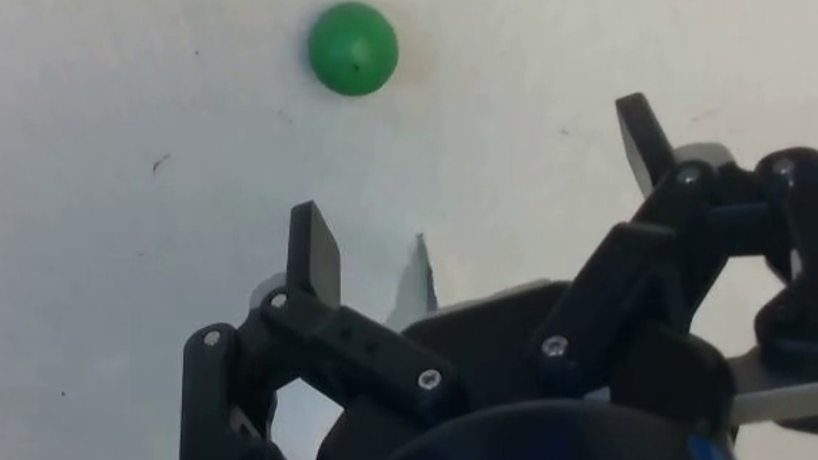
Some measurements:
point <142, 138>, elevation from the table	0 millimetres
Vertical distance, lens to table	421 millimetres
